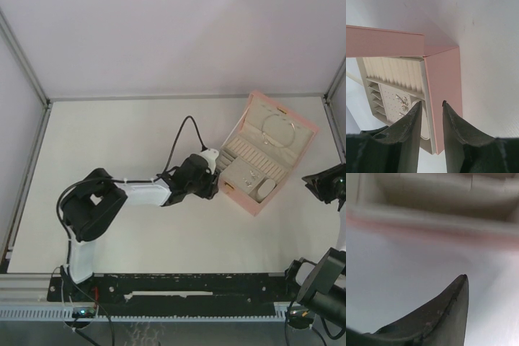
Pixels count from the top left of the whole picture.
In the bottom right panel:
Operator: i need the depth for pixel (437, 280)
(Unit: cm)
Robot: It's about 16.3 cm away.
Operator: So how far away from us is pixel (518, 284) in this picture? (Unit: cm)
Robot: 16.1 cm, roughly.
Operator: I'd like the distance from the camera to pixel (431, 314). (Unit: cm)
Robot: About 9.3 cm from the camera.
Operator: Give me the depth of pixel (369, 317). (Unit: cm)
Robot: 16.5 cm from the camera.
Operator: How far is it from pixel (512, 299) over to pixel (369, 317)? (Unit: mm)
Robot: That's roughly 89 mm.
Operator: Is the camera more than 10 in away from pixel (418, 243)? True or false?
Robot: false
